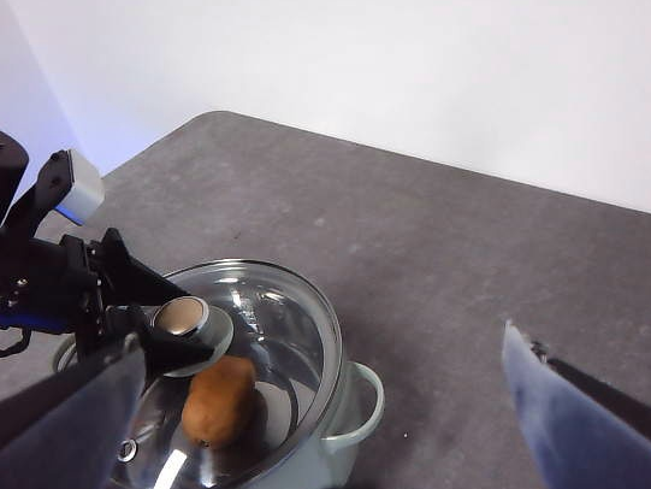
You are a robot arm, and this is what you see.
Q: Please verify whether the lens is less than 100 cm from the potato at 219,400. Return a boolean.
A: True
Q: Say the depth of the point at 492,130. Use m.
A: 0.765 m.
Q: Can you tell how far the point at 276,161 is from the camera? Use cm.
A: 91.8 cm.
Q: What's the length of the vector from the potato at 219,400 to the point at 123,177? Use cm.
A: 60.3 cm.
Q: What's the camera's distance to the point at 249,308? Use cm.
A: 53.7 cm.
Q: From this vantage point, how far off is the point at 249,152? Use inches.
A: 37.6 in.
